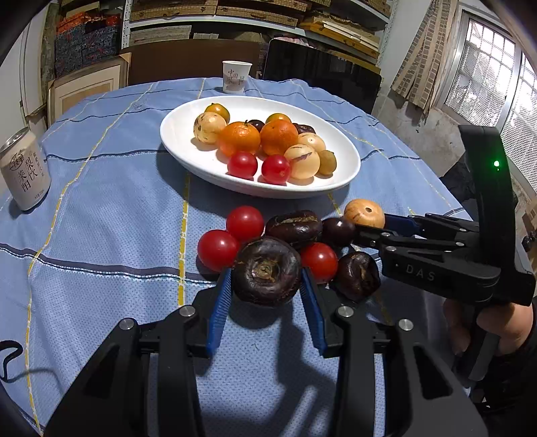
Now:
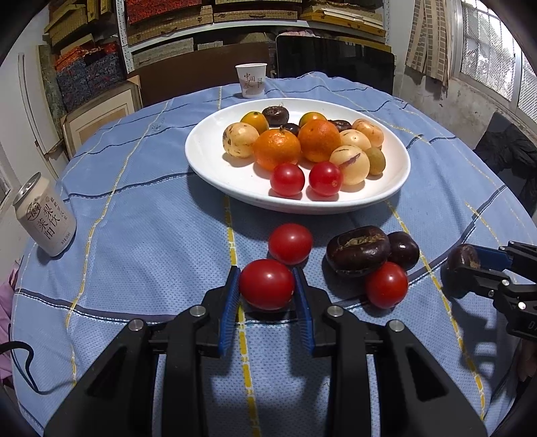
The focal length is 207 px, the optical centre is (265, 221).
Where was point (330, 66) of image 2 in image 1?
[317, 77]
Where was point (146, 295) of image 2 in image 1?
[105, 248]
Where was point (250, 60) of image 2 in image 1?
[239, 58]
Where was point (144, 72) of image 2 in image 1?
[136, 51]
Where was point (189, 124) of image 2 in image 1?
[168, 108]
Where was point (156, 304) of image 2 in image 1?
[113, 256]
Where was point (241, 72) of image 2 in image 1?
[226, 68]
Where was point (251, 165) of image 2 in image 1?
[214, 151]
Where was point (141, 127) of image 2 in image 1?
[123, 104]
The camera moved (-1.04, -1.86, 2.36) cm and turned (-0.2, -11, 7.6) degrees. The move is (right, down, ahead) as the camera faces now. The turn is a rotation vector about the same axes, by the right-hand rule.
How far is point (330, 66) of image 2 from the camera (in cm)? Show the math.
Match in image 1: (317, 77)
Lens distortion: too large to triangulate
Estimated depth ≈ 103.1 cm
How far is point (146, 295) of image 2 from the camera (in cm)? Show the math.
Match in image 1: (105, 248)
Lens distortion: too large to triangulate
Estimated depth ≈ 12.9 cm
